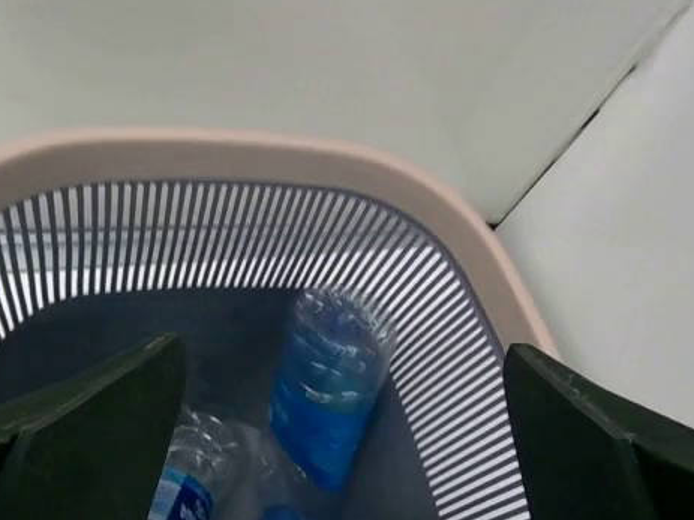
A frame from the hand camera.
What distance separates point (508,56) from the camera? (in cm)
53.9 cm

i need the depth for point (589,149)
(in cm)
66.3 cm

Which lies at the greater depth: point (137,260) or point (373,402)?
point (373,402)

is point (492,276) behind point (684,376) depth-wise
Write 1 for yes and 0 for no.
0

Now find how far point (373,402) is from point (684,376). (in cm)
38.3 cm

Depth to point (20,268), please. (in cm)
25.7 cm

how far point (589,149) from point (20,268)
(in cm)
59.6 cm

